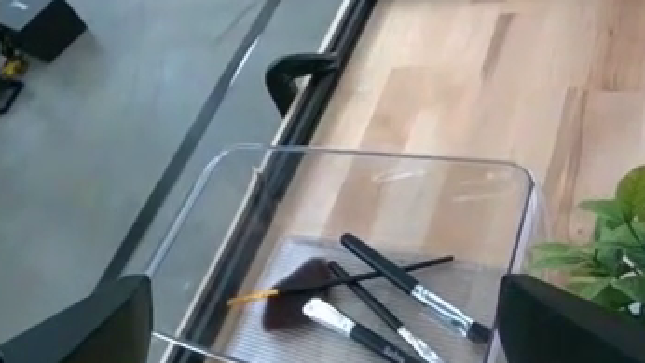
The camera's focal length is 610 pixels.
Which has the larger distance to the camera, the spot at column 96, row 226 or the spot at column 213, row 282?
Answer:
The spot at column 96, row 226 is more distant.
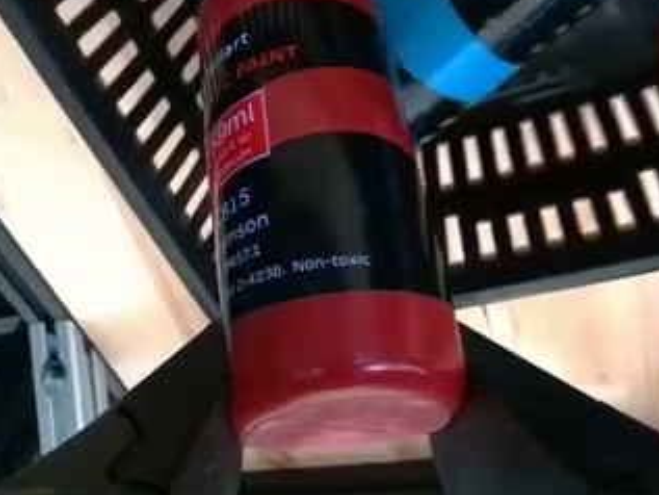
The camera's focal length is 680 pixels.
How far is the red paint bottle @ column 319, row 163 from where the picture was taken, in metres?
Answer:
It's about 0.09 m away.
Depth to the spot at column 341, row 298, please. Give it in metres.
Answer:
It's roughly 0.08 m from the lens.
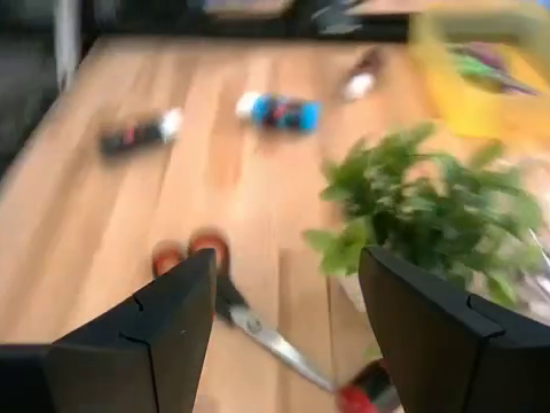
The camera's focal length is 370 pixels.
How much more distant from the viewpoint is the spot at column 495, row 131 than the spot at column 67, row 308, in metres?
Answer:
Close to 0.14 m.
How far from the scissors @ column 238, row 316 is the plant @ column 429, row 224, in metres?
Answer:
Somewhere around 0.17 m.
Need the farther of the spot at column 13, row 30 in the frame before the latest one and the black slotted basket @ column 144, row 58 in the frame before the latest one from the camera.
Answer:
The black slotted basket @ column 144, row 58 in the frame before the latest one is further.
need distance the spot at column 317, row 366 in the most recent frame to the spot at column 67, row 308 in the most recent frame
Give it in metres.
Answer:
Just about 0.22 m.
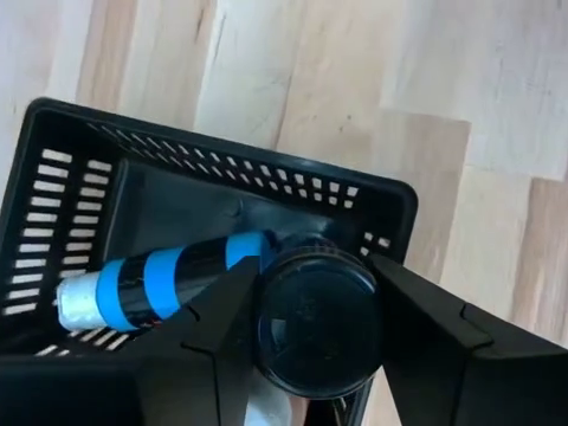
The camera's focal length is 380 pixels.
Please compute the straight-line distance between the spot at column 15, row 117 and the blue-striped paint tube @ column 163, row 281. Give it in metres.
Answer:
Roughly 0.14 m in a straight line.
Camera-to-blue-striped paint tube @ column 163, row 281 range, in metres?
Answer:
0.17 m, roughly.
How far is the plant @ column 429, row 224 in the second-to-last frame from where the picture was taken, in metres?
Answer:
About 0.23 m.
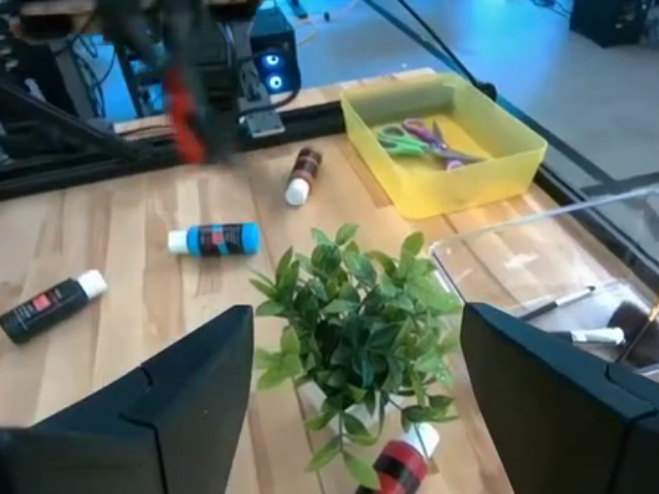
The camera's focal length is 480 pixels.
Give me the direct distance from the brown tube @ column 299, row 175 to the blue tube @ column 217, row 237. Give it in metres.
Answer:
approx 0.14 m
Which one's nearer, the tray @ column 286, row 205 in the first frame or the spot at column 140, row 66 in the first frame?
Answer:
The tray @ column 286, row 205 in the first frame is in front.
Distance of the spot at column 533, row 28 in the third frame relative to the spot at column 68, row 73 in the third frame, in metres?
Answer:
roughly 0.72 m
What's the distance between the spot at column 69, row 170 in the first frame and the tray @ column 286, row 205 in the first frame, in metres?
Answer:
Somewhere around 1.97 m.
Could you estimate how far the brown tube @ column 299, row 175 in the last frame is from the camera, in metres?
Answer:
The brown tube @ column 299, row 175 in the last frame sits about 0.61 m away.
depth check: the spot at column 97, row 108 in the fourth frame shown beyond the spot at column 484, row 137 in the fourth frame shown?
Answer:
yes
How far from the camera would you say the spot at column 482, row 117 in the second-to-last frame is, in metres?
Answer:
Looks like 0.18 m.
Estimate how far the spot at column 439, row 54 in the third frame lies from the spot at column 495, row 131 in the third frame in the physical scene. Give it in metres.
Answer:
About 0.14 m apart.
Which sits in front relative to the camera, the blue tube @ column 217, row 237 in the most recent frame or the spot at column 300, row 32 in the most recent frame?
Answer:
I'd say the blue tube @ column 217, row 237 in the most recent frame.
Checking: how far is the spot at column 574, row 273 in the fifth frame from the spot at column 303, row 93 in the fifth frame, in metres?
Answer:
Around 0.55 m, point to point.
